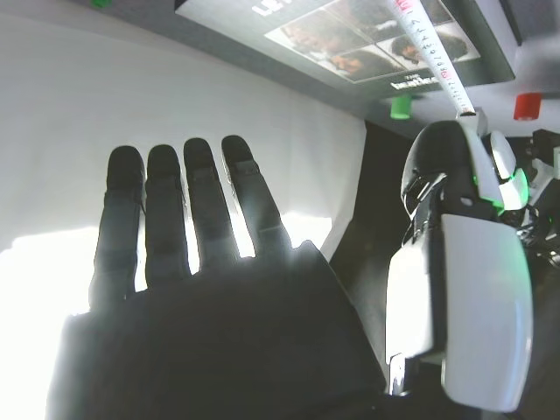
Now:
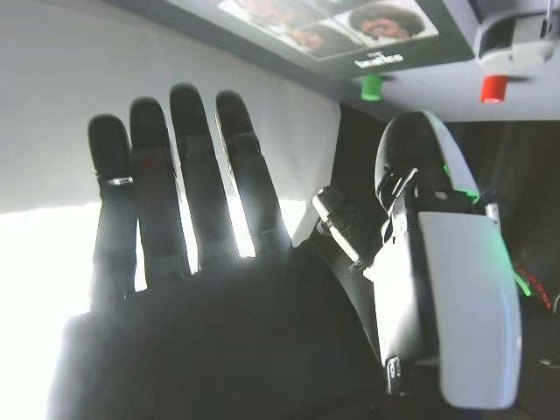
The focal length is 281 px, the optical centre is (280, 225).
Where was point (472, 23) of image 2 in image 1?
[513, 45]
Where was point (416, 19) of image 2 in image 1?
[460, 44]
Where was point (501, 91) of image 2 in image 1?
[535, 108]
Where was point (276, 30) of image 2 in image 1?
[317, 56]
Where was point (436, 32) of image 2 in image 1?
[478, 56]
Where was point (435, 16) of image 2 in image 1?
[479, 40]
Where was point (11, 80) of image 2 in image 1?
[61, 105]
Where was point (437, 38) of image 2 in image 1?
[478, 61]
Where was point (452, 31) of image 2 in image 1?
[495, 55]
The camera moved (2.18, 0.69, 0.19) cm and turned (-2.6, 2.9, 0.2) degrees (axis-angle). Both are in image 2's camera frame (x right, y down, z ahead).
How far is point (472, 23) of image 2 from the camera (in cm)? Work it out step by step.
In image 1: (513, 45)
Lens distortion: too large to triangulate
Depth by eye ~ 21.0 cm
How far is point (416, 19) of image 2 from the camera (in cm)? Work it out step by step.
In image 1: (460, 44)
Lens distortion: too large to triangulate
Depth by eye ~ 18.8 cm
